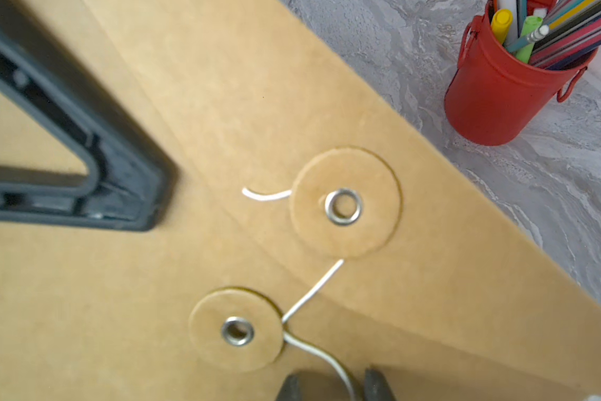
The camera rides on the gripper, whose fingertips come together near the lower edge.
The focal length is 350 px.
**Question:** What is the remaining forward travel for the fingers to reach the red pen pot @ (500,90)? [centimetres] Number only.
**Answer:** 26.2

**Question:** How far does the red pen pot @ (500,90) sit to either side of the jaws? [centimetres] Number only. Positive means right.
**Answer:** +14.4

